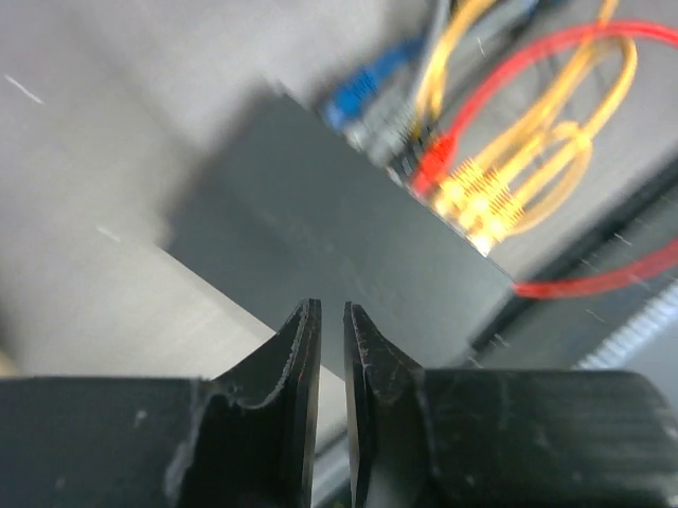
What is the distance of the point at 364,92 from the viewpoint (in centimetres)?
21.3

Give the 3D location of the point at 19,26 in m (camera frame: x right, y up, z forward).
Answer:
(-0.138, 0.099, 0.178)

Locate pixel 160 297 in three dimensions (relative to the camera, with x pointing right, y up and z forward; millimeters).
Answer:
(-104, -24, 240)

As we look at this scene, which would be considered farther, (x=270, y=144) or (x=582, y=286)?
(x=582, y=286)

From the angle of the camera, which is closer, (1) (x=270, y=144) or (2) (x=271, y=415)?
(2) (x=271, y=415)

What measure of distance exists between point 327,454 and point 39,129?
28.9cm

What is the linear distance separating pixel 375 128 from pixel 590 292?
26.5 centimetres

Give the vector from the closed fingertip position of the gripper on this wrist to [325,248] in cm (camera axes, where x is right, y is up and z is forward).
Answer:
(-0.4, 2.2, 6.2)

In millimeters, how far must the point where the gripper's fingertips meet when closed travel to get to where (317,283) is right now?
65

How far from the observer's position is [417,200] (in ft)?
0.684

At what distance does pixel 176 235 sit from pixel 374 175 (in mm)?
105

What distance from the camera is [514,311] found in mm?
346

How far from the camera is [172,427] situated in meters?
0.031

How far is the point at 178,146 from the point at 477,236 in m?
0.163

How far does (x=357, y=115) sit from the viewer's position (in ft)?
0.706

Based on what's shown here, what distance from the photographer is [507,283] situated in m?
0.218

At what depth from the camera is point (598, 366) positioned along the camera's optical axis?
0.399 metres

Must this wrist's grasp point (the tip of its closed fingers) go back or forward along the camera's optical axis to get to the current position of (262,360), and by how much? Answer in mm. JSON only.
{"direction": "back", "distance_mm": 60}

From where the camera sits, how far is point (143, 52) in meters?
0.196

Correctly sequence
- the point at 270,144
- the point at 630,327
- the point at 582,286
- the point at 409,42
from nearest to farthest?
the point at 270,144, the point at 409,42, the point at 582,286, the point at 630,327

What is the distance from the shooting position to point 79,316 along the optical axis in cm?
22.9

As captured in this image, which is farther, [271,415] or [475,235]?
[475,235]

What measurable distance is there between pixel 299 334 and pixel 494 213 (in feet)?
0.503

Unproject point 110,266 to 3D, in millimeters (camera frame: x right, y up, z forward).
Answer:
(-125, -5, 225)

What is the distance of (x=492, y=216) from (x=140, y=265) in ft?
0.635

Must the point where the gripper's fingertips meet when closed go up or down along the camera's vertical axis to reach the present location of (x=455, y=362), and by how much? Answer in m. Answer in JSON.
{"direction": "down", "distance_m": 0.040}

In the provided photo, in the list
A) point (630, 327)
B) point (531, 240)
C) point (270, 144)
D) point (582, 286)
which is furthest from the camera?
point (630, 327)
